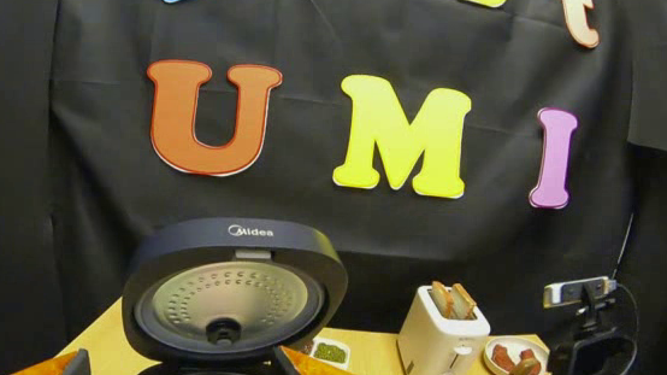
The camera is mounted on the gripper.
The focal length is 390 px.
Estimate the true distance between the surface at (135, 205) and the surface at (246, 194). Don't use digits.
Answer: Two hundred seventy-eight millimetres.
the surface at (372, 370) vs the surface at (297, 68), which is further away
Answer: The surface at (297, 68).
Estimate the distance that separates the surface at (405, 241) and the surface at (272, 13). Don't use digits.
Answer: Seven hundred twelve millimetres.
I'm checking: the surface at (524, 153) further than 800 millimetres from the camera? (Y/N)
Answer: Y.
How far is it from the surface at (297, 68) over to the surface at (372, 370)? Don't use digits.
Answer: Seven hundred seventy-three millimetres.
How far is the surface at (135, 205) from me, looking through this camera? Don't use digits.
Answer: Eight hundred forty-seven millimetres.
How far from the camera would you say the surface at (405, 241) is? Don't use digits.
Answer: Nine hundred sixty millimetres.
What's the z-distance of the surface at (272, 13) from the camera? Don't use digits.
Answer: Eight hundred sixty-one millimetres.
